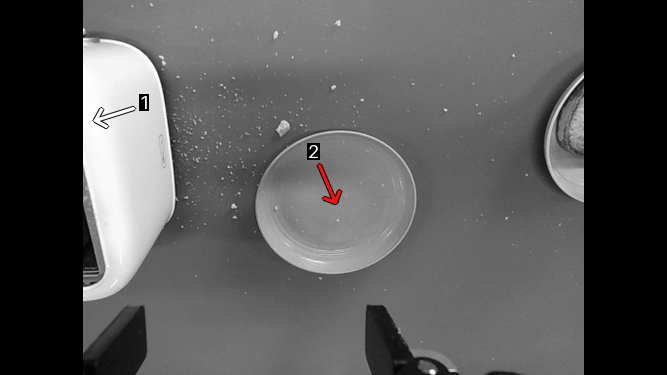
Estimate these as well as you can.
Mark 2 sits 12.7 inches from the gripper's fingertips.
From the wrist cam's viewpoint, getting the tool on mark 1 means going up.
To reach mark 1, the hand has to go left.
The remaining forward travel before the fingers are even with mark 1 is 5.0 inches.
